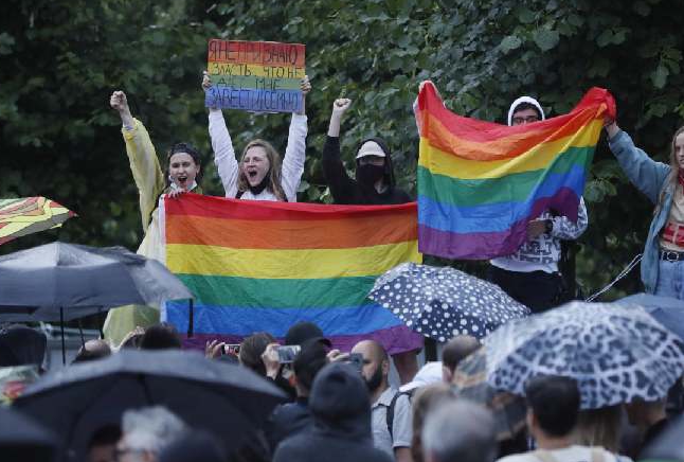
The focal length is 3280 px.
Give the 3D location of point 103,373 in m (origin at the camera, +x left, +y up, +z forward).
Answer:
(0.83, -0.50, 11.43)

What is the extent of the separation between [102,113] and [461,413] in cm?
2465

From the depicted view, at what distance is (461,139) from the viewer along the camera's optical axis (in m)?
21.1

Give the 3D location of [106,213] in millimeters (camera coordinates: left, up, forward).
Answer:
(2627, 195, 36546)

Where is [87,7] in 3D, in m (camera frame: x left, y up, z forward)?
(2.75, 2.40, 35.36)

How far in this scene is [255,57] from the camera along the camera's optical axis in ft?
74.1

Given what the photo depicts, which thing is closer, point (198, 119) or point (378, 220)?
point (378, 220)

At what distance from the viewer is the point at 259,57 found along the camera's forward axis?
74.0 feet

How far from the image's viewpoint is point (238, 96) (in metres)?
22.6

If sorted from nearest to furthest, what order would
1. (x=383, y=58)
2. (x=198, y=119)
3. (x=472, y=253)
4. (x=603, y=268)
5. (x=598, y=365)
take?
(x=598, y=365) < (x=472, y=253) < (x=383, y=58) < (x=603, y=268) < (x=198, y=119)

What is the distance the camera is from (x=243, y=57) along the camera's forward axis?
22616mm

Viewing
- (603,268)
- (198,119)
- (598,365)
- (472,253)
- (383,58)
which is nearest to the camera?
(598,365)

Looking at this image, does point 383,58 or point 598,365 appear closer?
point 598,365

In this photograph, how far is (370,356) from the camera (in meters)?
16.9

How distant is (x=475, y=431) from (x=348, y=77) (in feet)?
67.9

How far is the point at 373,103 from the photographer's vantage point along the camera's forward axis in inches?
1040

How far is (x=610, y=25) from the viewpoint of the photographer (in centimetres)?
2296

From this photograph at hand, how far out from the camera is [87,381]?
11.8 meters

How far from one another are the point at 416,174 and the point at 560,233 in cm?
463

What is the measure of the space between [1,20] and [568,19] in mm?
13368

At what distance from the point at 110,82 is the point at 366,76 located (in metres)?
6.74

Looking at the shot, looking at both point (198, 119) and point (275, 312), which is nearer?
point (275, 312)

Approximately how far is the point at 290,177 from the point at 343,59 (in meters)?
7.54
